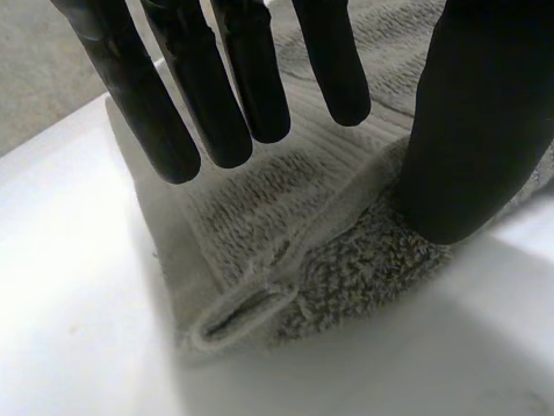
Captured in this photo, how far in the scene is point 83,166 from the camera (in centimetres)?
38.8

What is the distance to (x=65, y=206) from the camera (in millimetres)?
343

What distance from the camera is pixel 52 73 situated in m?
0.518

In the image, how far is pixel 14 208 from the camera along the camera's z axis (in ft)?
1.246

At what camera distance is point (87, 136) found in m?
0.443

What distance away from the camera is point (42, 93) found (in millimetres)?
520
